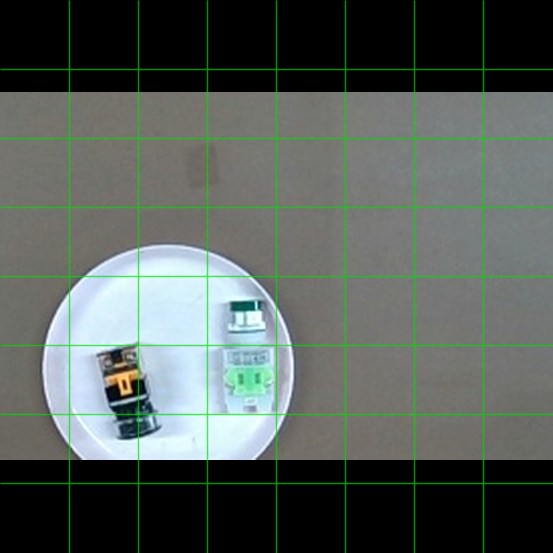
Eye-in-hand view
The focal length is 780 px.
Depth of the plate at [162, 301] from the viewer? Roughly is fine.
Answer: 58 centimetres.
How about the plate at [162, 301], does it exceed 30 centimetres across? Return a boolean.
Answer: False
